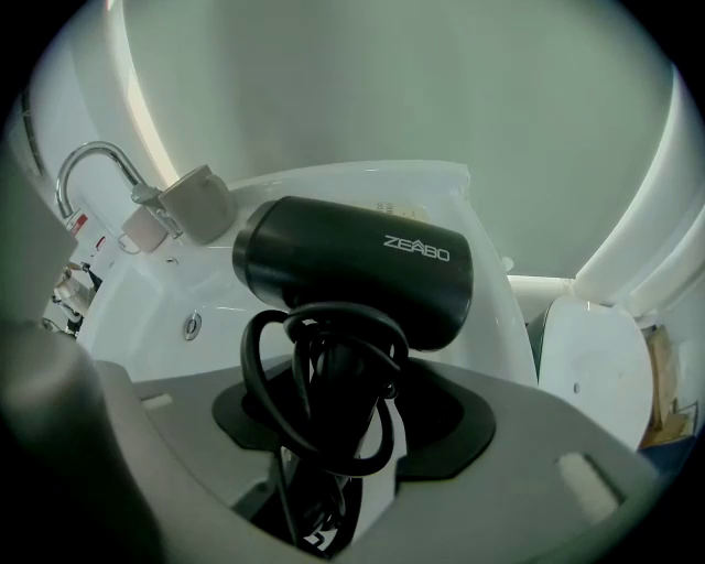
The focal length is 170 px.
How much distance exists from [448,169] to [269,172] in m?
0.379

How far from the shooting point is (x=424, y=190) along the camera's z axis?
18.2 centimetres

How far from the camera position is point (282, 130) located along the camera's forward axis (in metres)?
0.257

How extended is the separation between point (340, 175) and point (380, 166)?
0.050m

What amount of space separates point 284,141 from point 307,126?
0.061 m

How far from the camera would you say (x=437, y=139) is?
0.243 m

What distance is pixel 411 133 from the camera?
0.806ft

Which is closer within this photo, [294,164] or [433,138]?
[433,138]

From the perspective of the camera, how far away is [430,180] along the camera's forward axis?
0.578ft

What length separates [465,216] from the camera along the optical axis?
161mm

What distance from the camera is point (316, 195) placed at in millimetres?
202

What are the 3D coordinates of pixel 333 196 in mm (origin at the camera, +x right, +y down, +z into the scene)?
(-26, -106, 201)

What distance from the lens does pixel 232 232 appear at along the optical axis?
0.196 metres

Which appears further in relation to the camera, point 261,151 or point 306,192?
point 261,151

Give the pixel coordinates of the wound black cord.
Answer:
(251,364)

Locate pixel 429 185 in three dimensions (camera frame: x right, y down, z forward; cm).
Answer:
(9.2, -11.4, 17.9)

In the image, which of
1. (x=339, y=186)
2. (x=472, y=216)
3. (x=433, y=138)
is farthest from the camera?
(x=433, y=138)

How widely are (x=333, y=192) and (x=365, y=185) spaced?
0.041m
